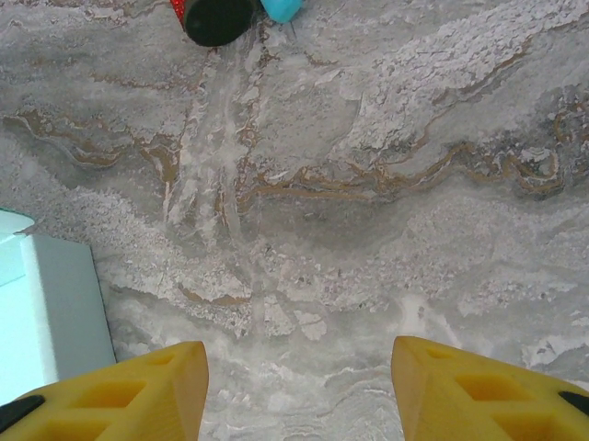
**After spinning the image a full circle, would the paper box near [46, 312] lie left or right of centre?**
left

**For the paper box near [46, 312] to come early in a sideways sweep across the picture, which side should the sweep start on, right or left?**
left

